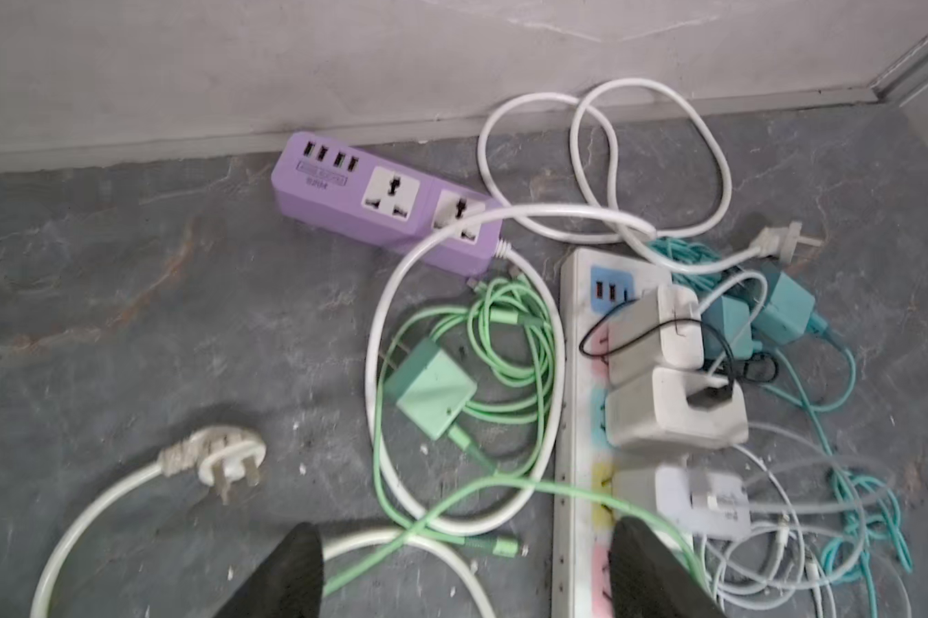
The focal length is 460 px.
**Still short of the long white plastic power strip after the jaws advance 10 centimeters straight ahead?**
Yep

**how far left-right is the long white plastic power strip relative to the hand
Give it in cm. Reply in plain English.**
From here, 10.2 centimeters right.

